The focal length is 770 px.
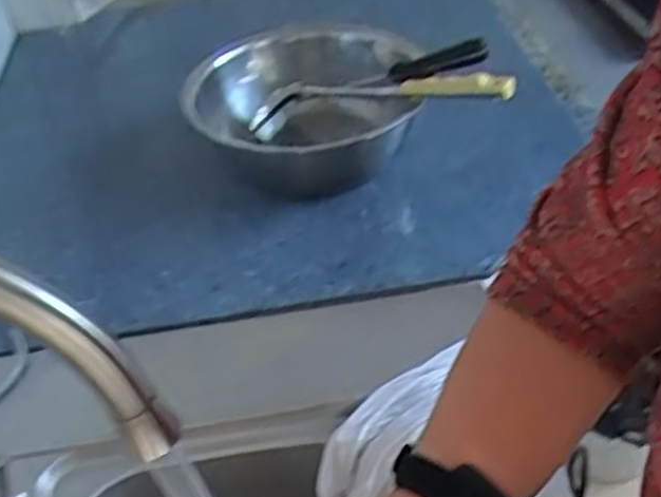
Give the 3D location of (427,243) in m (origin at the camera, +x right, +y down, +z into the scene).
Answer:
(0.104, -0.006, 0.823)

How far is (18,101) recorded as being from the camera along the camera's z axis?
3.909 feet

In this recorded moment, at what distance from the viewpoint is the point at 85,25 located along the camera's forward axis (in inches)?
54.42

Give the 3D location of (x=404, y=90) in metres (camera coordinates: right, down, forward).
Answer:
(0.083, -0.177, 0.861)

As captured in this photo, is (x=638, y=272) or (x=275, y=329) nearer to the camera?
(x=638, y=272)

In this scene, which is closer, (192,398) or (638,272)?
(638,272)

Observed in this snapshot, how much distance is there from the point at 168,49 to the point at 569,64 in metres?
0.685

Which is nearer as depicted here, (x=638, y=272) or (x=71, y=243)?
(x=638, y=272)

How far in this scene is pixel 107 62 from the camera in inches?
51.74

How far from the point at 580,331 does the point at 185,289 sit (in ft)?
1.568

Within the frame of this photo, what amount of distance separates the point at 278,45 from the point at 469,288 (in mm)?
455

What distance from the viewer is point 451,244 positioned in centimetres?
81.5

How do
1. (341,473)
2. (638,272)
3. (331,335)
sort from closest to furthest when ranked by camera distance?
(638,272)
(341,473)
(331,335)

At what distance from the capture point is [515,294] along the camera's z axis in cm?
42.1

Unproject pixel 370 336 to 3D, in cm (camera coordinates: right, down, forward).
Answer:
(3.9, 8.6, 75.1)

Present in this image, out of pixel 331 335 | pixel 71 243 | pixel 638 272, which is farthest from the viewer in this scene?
pixel 71 243

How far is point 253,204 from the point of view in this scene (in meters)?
0.882

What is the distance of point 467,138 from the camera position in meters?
0.932

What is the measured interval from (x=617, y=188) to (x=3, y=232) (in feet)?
2.367

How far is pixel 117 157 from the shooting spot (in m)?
1.050

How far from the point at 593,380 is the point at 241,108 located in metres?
0.716

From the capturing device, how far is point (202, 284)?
80.2 centimetres

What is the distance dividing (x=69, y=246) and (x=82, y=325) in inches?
23.27
